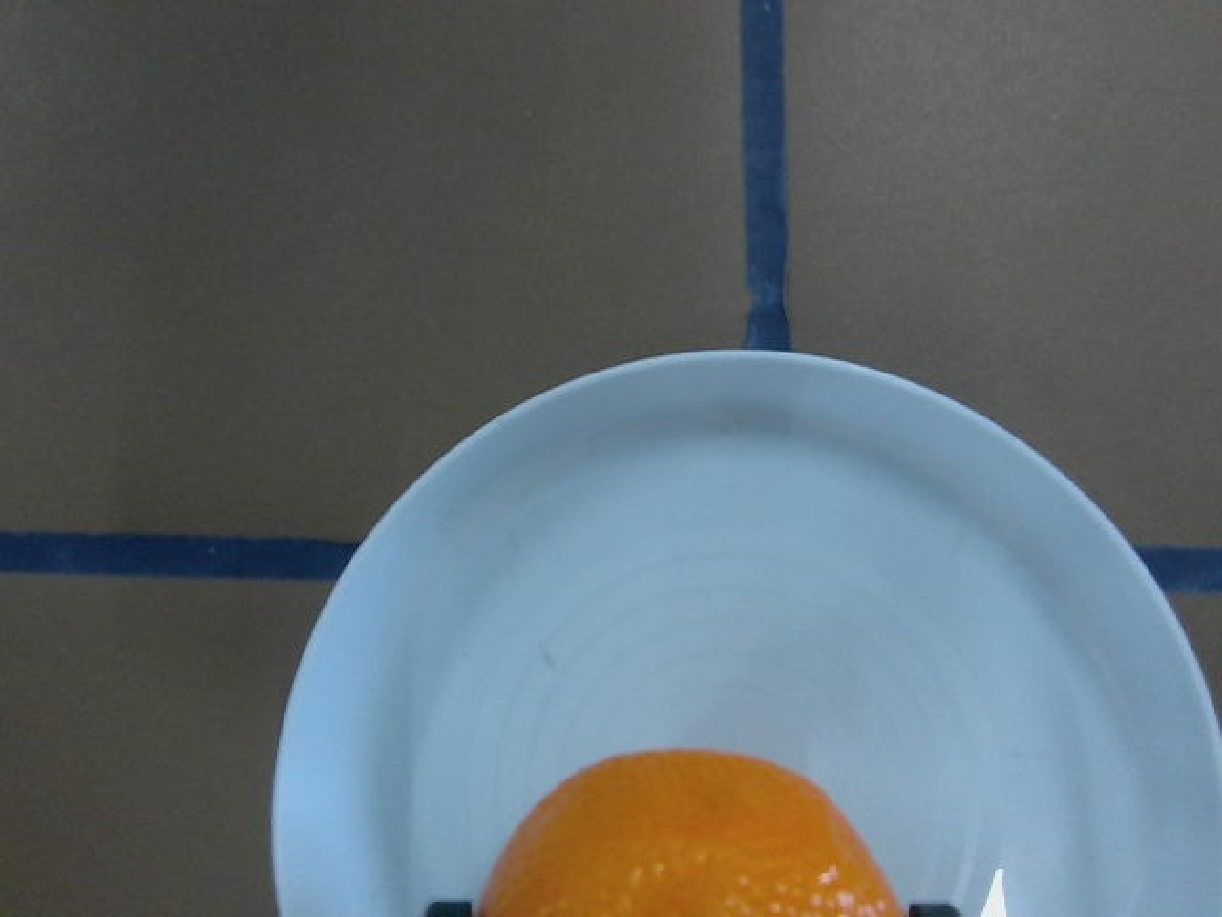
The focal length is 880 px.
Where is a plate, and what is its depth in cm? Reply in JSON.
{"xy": [728, 574], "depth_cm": 19.5}
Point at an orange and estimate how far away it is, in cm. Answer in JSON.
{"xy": [688, 841], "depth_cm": 14.1}
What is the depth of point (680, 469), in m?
0.194
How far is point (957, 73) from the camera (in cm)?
20.7
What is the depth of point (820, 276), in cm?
20.5
